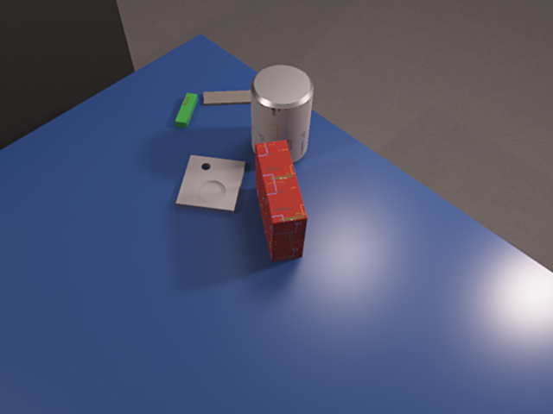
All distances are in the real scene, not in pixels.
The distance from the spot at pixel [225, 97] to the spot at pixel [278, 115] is 17.0cm.
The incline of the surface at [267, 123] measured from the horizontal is 90 deg.
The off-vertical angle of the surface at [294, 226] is 0 deg.
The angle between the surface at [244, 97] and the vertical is 89 deg.
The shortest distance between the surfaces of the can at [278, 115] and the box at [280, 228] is 2.7cm.
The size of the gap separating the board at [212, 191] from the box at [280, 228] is 1.9cm.
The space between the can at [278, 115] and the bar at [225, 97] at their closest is 4.9cm.
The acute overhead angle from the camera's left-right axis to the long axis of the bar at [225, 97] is 5 deg.
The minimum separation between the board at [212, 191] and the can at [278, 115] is 1.9cm.
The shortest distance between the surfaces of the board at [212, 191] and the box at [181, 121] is 5.5cm.
